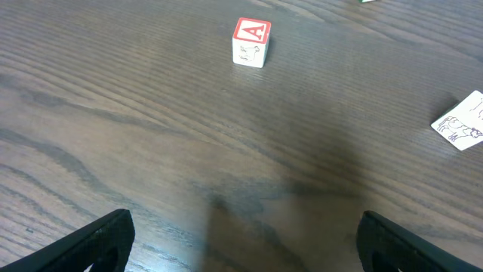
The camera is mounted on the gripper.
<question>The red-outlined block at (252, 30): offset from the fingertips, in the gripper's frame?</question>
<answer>right: 0.9 centimeters; up: 6.1 centimeters; forward: 16.9 centimeters</answer>
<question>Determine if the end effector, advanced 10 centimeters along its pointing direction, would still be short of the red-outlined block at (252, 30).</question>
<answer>yes</answer>
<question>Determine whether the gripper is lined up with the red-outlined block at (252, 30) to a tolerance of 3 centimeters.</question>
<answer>no</answer>
